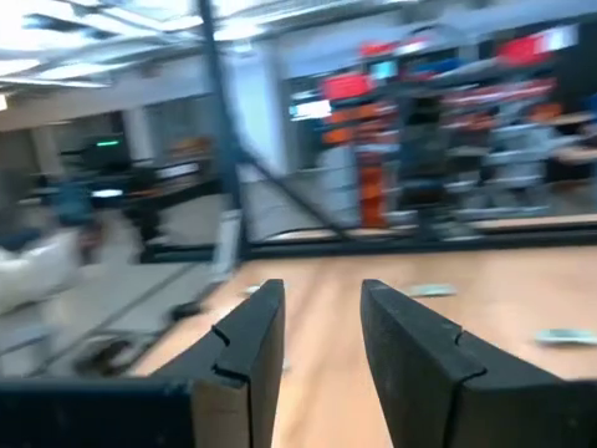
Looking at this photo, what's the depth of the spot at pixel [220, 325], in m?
Approx. 0.08 m

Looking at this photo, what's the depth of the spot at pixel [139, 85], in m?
Approx. 4.24 m

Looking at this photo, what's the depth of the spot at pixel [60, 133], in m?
Approx. 4.29 m

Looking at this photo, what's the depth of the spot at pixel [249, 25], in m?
Approx. 4.20 m

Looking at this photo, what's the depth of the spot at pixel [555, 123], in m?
Approx. 2.34 m

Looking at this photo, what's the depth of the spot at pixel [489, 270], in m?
Approx. 0.61 m

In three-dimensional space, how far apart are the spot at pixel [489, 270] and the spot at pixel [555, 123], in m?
Approx. 2.18 m

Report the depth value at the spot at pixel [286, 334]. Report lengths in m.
Approx. 0.50 m

